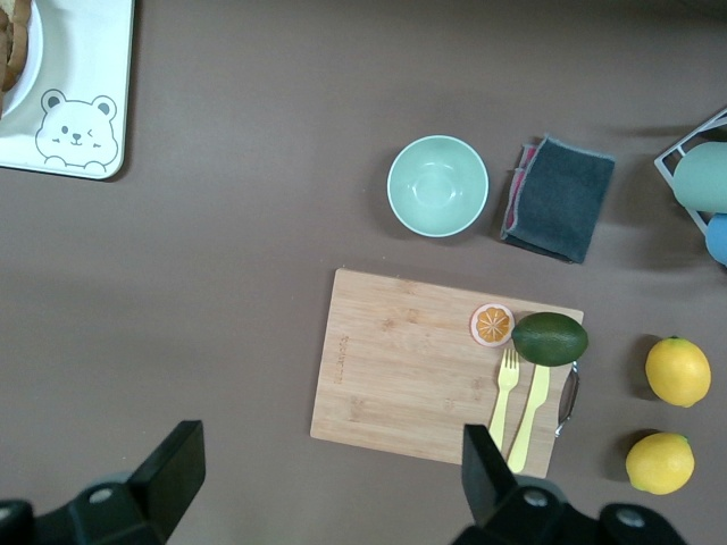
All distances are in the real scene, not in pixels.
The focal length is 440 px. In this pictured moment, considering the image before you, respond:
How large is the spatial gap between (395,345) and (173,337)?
313mm

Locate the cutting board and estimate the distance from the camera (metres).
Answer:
[420,363], 0.584 metres

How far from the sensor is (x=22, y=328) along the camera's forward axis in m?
0.627

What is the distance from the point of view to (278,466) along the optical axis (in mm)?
627

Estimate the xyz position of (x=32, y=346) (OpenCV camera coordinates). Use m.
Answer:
(-0.483, 0.105, 0.629)

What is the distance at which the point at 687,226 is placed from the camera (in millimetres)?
561

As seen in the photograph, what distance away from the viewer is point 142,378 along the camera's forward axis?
2.051 ft

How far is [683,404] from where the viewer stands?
0.543 m

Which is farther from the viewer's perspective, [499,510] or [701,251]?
[701,251]

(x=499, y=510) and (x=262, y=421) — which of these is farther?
(x=262, y=421)

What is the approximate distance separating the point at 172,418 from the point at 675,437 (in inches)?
26.69

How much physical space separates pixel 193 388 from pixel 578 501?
56.3cm

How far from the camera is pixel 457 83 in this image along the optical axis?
22.00 inches

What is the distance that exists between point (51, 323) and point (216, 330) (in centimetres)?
24.2

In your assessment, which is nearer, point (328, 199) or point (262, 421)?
point (328, 199)

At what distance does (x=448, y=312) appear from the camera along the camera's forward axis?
575 millimetres

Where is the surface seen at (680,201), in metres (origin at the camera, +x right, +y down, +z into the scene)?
(0.375, -0.087, 0.519)

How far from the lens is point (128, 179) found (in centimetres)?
59.6
